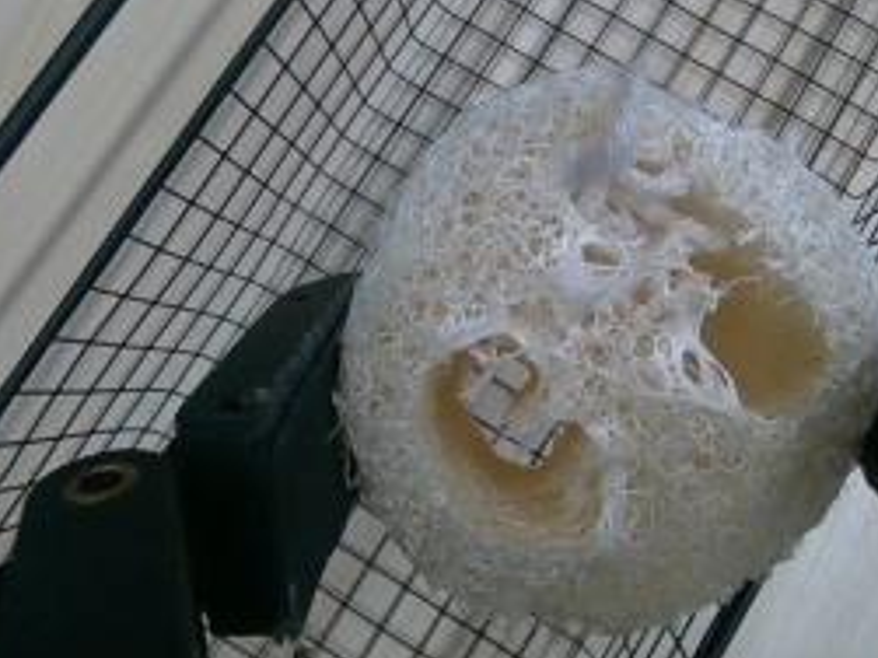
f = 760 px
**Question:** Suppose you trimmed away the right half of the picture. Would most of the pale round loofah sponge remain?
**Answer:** No.

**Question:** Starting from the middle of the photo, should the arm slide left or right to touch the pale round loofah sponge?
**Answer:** Right.

